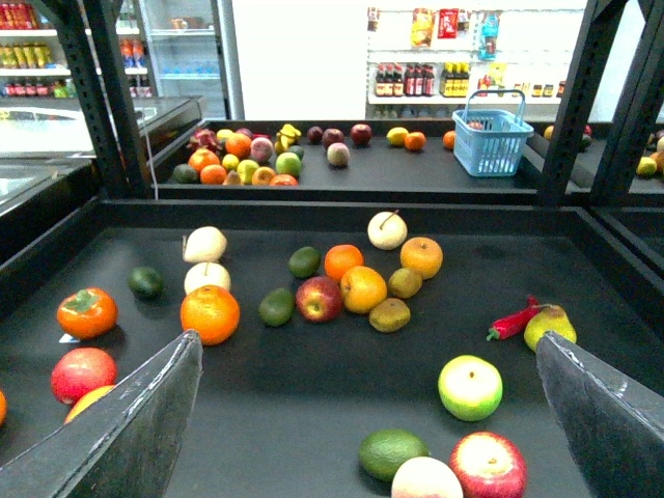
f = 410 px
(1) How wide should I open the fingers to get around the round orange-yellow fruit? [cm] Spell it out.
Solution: eight centimetres
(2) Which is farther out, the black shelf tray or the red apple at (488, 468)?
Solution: the black shelf tray
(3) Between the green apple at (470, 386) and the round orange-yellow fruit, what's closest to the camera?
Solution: the green apple
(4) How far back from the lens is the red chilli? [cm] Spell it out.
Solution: sixty-nine centimetres
